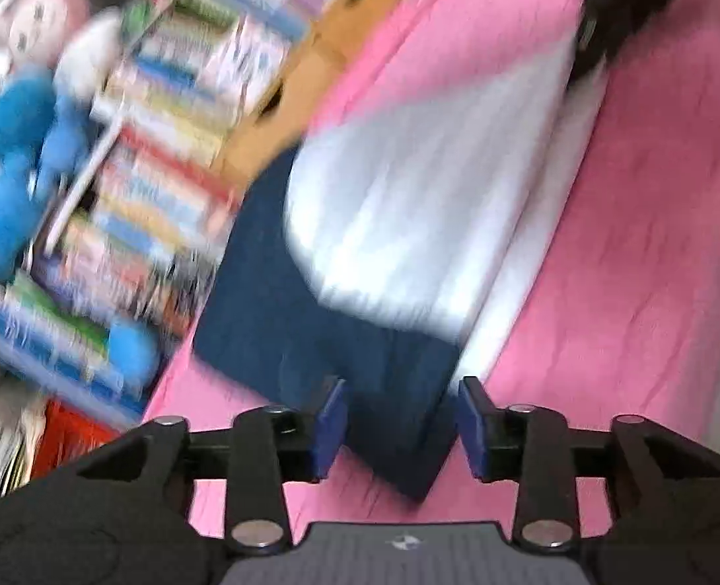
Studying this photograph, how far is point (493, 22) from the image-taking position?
394 millimetres

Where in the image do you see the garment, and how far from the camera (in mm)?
[406,210], 264 mm

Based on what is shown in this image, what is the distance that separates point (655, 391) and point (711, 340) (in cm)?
2.6

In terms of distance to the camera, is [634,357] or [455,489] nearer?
[634,357]

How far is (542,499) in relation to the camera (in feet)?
0.221

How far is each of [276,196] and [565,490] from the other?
1.066ft

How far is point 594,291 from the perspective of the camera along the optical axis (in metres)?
0.180

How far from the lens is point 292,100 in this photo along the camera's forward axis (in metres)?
0.657

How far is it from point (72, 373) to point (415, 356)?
51.7 centimetres

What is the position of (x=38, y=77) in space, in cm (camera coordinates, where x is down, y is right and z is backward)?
(-28.3, -45.0, -52.6)

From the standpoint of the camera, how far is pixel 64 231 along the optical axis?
56.3cm

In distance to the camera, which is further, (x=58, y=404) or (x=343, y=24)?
(x=343, y=24)

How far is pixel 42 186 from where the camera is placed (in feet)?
1.792

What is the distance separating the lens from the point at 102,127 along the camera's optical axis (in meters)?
0.601

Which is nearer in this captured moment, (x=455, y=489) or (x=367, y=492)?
(x=455, y=489)

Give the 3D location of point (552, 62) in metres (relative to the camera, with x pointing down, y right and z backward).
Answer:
(-0.122, 0.101, -0.229)

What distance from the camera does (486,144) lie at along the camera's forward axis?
24.5 centimetres

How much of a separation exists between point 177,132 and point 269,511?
68.8 centimetres
